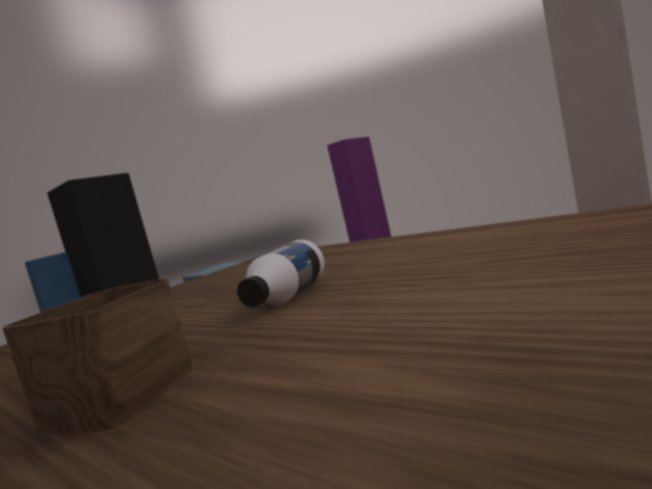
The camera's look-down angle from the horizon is 7°.
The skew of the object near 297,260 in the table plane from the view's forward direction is 22°.
